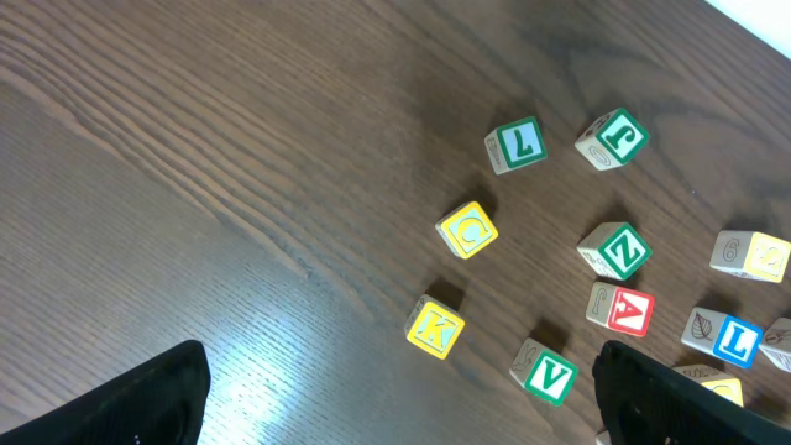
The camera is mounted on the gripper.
Sighting down the gripper, is the yellow-faced cube located at (465, 228) within 2 inches of that line? Answer: no
Give the along-axis distance from the fingertip plane to the yellow-faced cube located at (465, 228). Report lengths in inches. A rough figure will do. Answer: 7
Tell the distance of the fingers tips to the light-wood cube located at (750, 254). Report lengths in inches. A rough figure will do. Answer: 12
